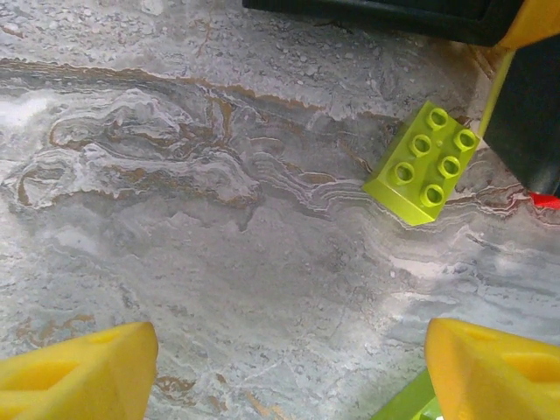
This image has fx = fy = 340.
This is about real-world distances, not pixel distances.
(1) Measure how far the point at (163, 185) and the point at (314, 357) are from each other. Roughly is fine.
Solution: ~4in
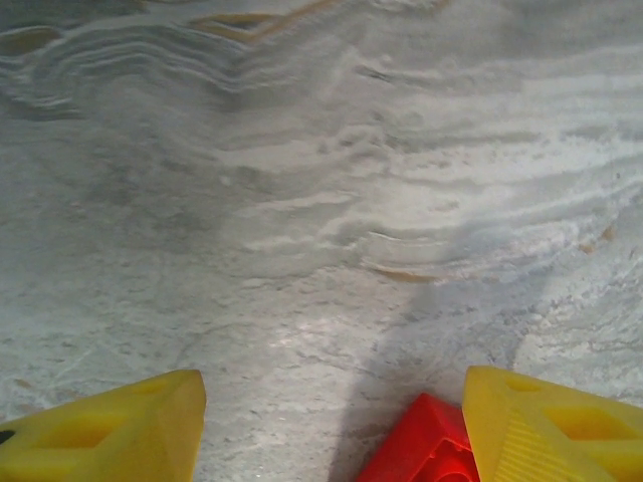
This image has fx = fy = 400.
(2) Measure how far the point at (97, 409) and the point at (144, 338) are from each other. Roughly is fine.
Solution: ~2in
